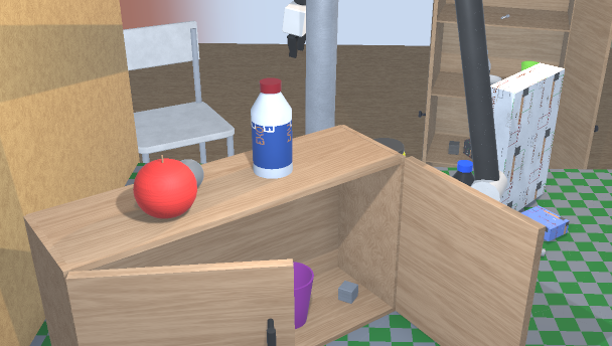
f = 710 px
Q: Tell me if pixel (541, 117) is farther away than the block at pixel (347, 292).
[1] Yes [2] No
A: 1
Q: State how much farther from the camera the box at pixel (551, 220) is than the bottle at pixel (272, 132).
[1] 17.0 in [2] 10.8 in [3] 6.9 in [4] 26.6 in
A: 1
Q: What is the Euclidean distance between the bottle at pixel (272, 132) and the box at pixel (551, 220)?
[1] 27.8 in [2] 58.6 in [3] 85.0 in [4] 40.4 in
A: 1
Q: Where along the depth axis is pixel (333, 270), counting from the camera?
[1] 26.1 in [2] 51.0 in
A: 2
